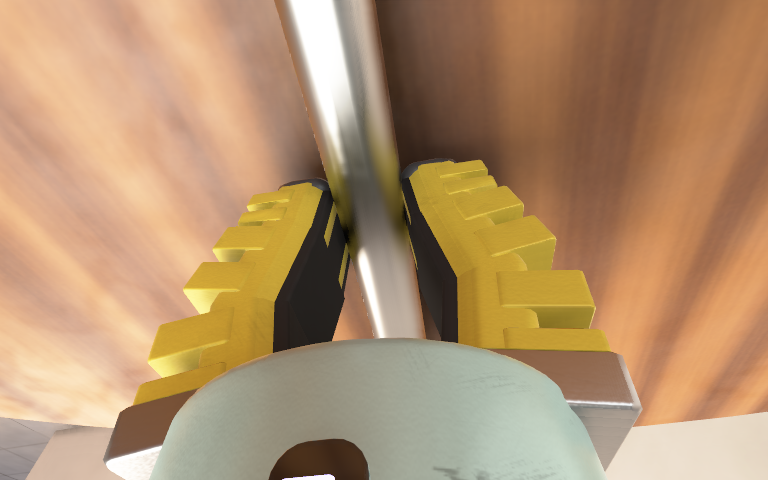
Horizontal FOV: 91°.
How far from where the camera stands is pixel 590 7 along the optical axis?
0.100 m

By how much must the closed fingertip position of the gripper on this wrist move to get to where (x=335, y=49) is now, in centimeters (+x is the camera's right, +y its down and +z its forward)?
(-0.7, -3.9, -3.6)

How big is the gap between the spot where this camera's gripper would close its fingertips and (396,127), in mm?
34

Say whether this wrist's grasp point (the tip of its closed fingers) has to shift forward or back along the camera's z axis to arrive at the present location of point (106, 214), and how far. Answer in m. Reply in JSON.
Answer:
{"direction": "forward", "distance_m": 0.020}

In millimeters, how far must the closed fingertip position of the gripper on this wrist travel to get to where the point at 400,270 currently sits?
18

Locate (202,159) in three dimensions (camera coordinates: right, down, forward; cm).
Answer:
(-6.0, -2.7, 12.5)

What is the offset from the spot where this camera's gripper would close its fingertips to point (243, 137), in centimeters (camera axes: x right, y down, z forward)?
(-4.2, -3.0, 0.2)

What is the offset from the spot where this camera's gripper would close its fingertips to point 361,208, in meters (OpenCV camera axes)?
(-0.003, -0.006, -0.009)

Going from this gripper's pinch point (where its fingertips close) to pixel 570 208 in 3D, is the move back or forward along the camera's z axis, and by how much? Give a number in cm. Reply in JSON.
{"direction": "forward", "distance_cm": 2.4}

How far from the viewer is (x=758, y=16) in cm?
10.2

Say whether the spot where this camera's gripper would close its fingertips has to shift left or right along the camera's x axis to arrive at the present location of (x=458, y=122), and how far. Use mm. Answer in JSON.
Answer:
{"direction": "right", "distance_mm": 27}

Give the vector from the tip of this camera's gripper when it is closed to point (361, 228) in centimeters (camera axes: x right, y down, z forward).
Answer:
(-0.4, -0.1, -0.4)

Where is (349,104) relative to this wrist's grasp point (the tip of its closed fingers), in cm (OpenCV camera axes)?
(-0.5, -3.0, -2.8)

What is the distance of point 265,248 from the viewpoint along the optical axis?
9.2 cm

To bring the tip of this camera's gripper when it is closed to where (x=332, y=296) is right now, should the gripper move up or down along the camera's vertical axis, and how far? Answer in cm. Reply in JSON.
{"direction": "down", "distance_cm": 1.9}

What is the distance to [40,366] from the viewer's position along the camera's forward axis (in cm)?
20.0

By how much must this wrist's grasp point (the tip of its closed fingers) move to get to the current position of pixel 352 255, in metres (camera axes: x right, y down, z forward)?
(-0.007, 0.008, 0.007)

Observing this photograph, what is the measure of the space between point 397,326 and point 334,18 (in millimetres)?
104
